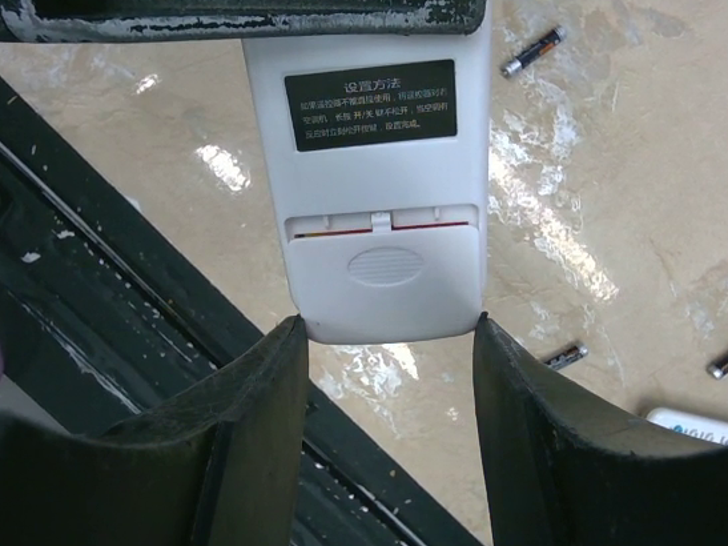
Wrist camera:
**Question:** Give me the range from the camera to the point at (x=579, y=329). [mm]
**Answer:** 352 mm.

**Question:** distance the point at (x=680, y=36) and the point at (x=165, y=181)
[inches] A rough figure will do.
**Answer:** 14 in.

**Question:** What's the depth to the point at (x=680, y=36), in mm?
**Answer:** 312 mm.

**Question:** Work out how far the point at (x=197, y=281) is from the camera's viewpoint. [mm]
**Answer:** 365 mm.

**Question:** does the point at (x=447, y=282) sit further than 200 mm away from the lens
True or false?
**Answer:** False.

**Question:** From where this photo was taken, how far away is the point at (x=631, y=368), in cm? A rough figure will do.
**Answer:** 36 cm.

